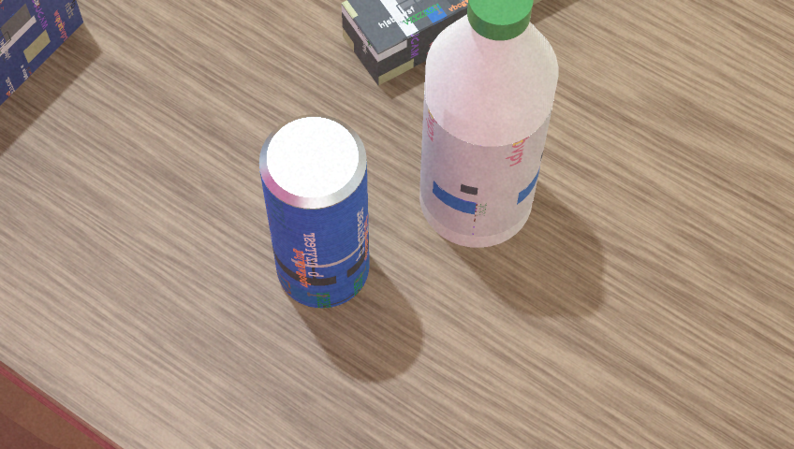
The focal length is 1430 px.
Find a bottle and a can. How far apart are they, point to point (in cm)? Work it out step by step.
Bottle: at (485, 123), depth: about 70.1 cm
Can: at (317, 209), depth: about 69.4 cm
Difference in the image plane: about 9.2 cm
Depth difference = 70.1 - 69.4 = 0.7 cm
Total distance = sqrt(difference in the image plane^2 + depth difference^2) = sqrt(9.2^2 + 0.7^2) = 9.2 cm
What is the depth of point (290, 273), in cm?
77.5
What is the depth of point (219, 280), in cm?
81.8
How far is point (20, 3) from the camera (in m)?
0.82
